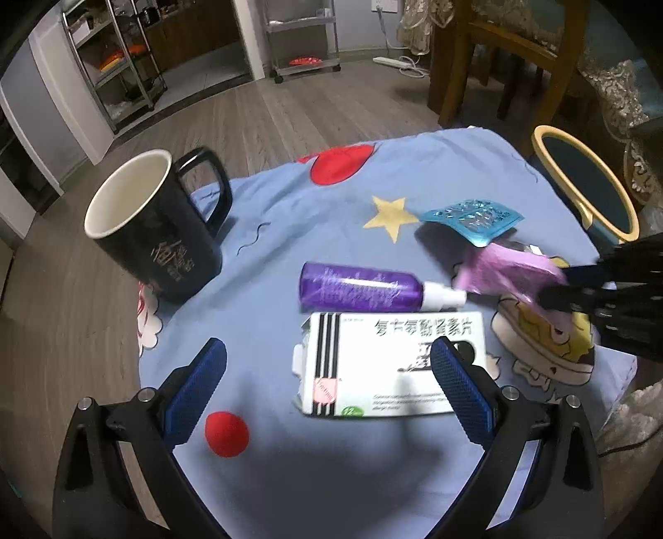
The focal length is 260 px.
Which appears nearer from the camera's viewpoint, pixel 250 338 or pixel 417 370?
pixel 417 370

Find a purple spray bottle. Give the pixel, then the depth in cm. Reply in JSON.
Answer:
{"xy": [365, 286], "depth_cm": 17.6}

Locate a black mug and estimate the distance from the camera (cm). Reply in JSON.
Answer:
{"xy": [153, 232], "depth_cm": 13.4}

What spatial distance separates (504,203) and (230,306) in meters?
0.302

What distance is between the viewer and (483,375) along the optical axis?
74mm

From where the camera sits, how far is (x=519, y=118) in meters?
0.769

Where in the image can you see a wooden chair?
[514, 40]

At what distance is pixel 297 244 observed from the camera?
22.5 cm

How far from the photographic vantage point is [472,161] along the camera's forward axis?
0.867ft

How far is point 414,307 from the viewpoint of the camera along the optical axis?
0.175 meters

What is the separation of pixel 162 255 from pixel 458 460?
25.6 centimetres

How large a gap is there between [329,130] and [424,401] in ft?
2.589

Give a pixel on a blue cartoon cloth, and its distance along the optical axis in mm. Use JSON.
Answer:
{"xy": [290, 199], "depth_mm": 244}

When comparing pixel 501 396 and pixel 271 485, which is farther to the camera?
pixel 271 485

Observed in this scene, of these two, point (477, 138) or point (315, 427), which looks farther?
point (477, 138)

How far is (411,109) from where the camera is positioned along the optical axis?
0.771m

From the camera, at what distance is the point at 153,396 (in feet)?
0.200

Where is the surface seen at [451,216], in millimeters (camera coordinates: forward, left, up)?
(192, -102, 45)

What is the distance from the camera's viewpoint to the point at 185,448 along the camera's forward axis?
142mm

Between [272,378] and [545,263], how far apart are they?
0.215 m

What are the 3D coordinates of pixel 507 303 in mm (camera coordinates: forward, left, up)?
(184, -157, -28)

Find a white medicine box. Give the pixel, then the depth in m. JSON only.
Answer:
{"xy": [390, 365], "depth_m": 0.156}
